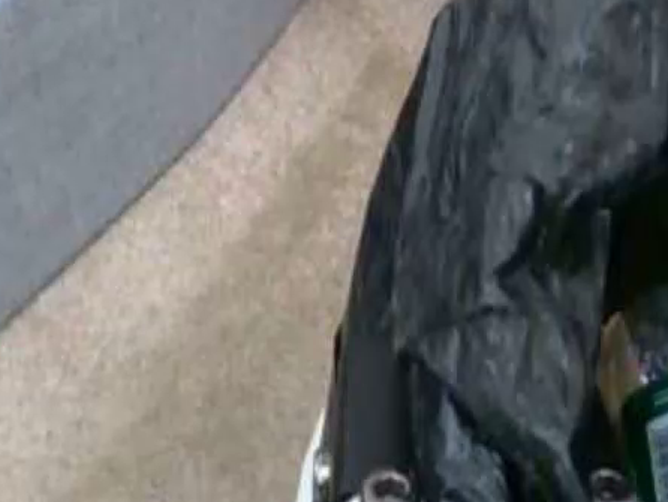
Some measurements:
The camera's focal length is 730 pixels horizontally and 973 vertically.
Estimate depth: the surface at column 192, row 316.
about 53.5 cm

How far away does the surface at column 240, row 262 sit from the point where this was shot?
about 56.2 cm

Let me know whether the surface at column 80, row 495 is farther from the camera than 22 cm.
yes

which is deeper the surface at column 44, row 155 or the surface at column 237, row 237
the surface at column 237, row 237

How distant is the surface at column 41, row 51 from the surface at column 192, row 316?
about 16.4 cm

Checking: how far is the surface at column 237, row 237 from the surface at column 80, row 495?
about 18.6 cm

